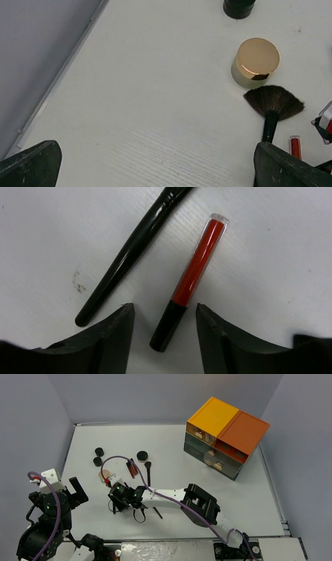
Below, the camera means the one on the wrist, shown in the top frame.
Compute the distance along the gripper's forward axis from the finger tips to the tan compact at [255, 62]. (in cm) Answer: 23.5 centimeters.
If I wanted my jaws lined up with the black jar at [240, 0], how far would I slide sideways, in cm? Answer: Approximately 10.5 centimeters to the right.
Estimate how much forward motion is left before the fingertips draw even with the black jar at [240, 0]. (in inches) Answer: About 13.4 inches along the axis.
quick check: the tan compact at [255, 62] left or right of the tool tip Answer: Should be right.
